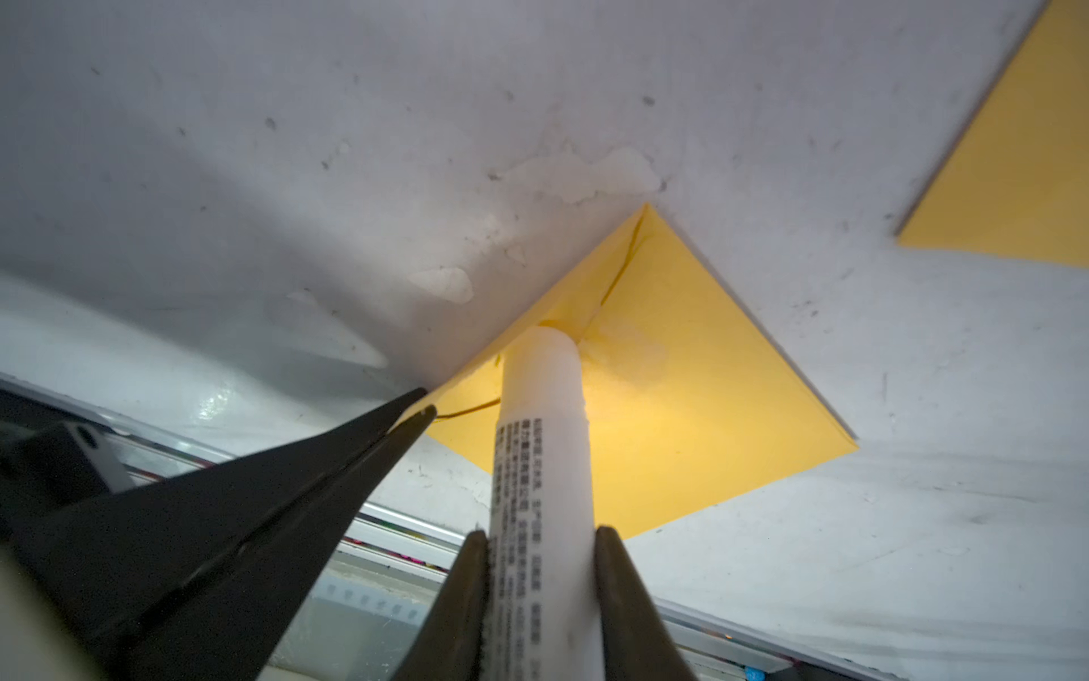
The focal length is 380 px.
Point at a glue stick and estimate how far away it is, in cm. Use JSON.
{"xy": [545, 424], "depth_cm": 9.1}
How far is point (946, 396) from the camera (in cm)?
11.2
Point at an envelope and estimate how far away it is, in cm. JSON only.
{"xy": [706, 384], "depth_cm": 11.8}
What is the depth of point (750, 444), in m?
0.13
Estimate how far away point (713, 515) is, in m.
0.16
